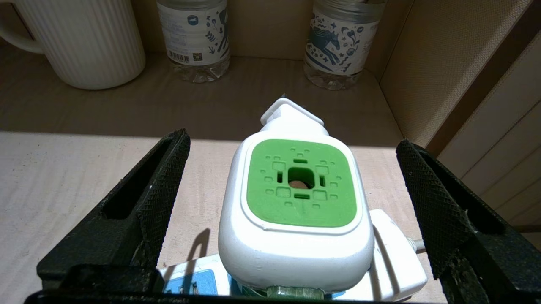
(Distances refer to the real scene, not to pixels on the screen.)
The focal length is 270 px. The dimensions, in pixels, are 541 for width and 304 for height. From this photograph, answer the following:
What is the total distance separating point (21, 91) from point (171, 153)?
0.308 metres

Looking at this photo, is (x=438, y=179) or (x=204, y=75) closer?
(x=438, y=179)

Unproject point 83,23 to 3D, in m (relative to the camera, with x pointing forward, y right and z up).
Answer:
(0.246, -0.173, 0.118)

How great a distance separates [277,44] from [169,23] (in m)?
0.133

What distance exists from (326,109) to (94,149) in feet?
0.742

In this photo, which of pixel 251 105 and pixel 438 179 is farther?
pixel 251 105

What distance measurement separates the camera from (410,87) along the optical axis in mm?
272

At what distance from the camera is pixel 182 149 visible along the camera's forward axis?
108mm

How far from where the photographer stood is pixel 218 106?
28.8 centimetres

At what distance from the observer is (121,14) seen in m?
0.267

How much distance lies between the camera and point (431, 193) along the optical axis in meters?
0.090

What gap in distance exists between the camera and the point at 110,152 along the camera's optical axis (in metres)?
0.238

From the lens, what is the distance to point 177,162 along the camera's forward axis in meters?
0.103

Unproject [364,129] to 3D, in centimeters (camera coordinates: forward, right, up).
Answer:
(27.5, 9.0, 2.4)

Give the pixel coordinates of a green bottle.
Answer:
(291, 291)

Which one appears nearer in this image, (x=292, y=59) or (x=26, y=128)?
(x=26, y=128)

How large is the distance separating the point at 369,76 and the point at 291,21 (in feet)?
0.386

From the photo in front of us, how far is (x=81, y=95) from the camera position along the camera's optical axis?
288 mm
